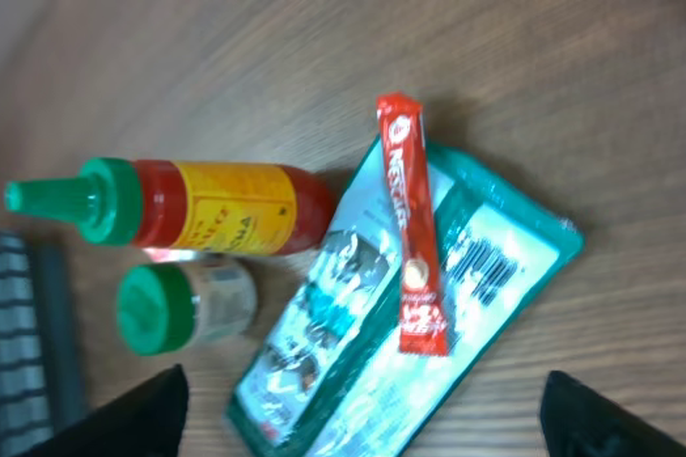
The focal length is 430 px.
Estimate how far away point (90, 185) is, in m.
0.184
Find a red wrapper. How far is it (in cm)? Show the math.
Location: (398, 109)
Edges: (400, 93), (424, 353)
Span in the image = sqrt((424 - 400)^2 + (353 - 93)^2) = 261 px
True span: about 15.0 cm
Depth = focal length * true span / span in the image = 430 * 15.0 / 261 = 24.7 cm
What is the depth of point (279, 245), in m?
0.265
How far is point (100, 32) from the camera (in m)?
0.497
